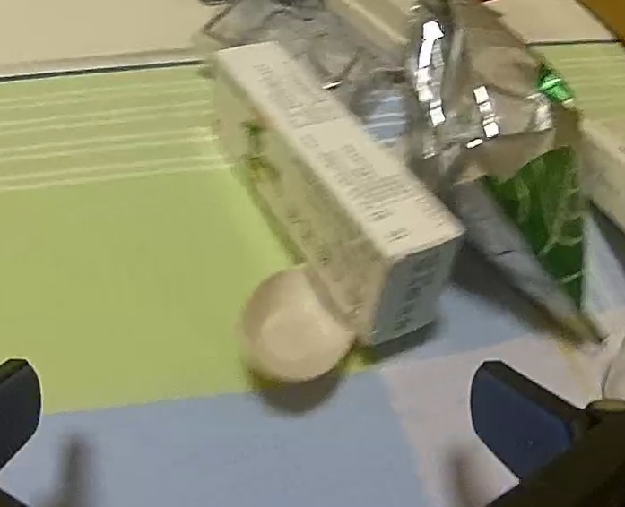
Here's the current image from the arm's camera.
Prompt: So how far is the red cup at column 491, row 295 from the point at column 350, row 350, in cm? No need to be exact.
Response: not in the image

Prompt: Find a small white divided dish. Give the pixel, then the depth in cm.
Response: can't see any small white divided dish

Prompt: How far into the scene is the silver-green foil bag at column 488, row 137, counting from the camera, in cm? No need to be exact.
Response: about 23 cm

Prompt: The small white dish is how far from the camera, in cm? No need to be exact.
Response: about 21 cm

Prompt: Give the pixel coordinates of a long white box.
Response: column 331, row 186

